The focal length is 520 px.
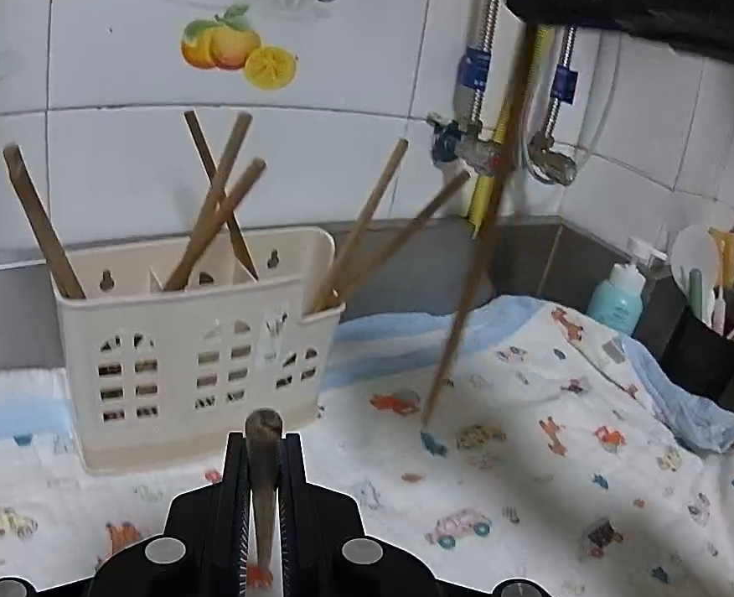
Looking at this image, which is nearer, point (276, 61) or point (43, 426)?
point (43, 426)

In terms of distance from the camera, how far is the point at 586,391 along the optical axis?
532 millimetres

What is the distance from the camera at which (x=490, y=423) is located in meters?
0.454

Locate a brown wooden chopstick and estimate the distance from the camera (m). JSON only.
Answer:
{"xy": [263, 487], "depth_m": 0.113}

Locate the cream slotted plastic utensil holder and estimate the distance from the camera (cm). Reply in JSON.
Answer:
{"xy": [193, 363], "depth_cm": 30.0}

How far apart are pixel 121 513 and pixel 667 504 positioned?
0.461 meters

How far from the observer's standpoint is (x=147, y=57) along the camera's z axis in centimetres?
32.2

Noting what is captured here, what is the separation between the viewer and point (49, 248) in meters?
0.206

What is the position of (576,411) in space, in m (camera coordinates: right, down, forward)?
(0.221, 0.112, 0.496)

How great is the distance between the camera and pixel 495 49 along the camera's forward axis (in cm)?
50.1

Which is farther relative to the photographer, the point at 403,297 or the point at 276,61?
the point at 403,297

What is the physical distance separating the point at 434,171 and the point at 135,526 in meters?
0.443

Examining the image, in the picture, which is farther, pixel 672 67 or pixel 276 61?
pixel 672 67

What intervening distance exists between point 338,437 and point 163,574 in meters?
0.336

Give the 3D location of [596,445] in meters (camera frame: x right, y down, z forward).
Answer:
(0.229, 0.137, 0.456)

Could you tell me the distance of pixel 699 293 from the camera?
0.545 metres

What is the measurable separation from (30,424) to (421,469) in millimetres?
303

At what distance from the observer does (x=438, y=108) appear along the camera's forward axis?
50.5 cm

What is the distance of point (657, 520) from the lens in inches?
14.93
